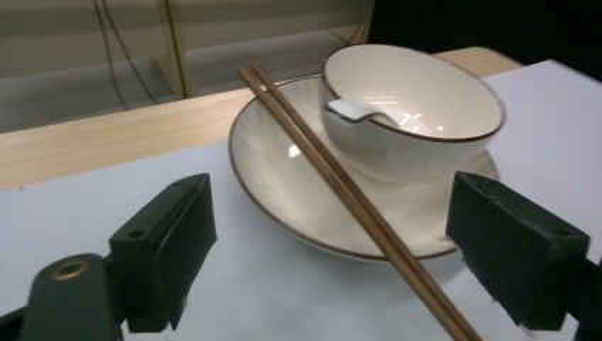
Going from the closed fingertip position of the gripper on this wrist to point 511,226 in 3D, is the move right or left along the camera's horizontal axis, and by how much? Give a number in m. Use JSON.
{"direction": "right", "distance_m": 0.033}

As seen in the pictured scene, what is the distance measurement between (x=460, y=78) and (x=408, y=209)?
0.101 meters

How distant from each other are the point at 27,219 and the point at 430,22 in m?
1.347

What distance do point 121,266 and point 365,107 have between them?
11.9 cm

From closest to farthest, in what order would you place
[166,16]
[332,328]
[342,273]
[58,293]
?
[58,293]
[332,328]
[342,273]
[166,16]

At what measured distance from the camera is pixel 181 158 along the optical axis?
230mm

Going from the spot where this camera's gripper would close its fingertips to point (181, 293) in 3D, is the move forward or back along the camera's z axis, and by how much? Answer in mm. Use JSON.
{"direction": "back", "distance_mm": 40}

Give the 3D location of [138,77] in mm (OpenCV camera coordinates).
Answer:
(-621, -356, 1169)

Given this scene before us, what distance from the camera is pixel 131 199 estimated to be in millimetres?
199

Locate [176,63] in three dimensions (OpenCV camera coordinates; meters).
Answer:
(-0.515, -0.445, 1.270)

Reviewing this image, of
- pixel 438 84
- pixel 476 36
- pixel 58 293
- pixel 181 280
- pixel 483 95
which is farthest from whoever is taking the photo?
pixel 476 36

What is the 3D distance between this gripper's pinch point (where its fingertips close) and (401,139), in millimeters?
64

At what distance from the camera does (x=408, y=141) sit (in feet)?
0.513

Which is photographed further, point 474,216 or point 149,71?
point 149,71

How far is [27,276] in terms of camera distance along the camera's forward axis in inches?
6.26

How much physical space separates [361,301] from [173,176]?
5.81 inches

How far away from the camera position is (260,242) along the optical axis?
18.6cm

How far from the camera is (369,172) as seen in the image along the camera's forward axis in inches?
7.51

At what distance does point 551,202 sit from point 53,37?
1369mm

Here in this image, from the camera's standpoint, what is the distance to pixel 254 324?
0.503 feet

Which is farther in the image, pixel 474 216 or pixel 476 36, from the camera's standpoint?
pixel 476 36

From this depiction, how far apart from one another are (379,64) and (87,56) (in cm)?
125.0

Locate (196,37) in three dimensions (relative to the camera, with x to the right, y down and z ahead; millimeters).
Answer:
(-435, -553, 1275)

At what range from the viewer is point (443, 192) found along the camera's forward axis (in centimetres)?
21.4

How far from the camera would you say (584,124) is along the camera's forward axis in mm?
319

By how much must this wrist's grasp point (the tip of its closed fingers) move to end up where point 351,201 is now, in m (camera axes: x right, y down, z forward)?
(0.018, 0.009, 0.054)

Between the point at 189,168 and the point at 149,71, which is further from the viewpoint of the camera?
the point at 149,71
